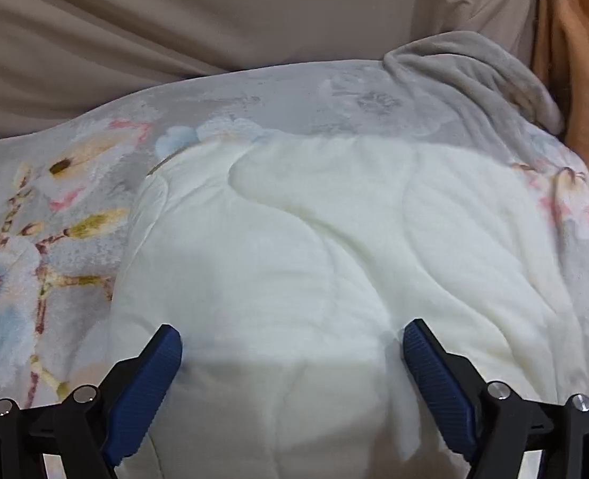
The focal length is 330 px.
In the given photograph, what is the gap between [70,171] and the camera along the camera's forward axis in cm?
32.0

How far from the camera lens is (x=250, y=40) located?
445mm

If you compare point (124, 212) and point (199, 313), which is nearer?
point (199, 313)

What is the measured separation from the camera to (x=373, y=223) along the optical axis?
139 millimetres

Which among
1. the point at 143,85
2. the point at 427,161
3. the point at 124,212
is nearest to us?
the point at 427,161

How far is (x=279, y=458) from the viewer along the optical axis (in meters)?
0.09

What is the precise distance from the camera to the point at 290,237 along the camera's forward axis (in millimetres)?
139

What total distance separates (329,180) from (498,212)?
0.300 feet

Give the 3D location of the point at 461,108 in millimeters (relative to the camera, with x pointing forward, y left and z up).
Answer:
(428, -258, 200)

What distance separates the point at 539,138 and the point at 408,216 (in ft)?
1.55

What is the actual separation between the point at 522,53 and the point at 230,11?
1.866ft

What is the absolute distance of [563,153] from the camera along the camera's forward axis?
0.40m

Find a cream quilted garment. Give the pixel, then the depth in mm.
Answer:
[318, 262], 131 mm

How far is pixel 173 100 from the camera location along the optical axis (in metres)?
0.41

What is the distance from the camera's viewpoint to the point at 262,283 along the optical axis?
0.412 ft

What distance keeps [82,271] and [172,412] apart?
0.23m

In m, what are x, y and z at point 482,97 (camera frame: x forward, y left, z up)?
(0.422, -0.299, 0.224)

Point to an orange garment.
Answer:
[582, 49]

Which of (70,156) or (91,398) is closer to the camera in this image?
(91,398)
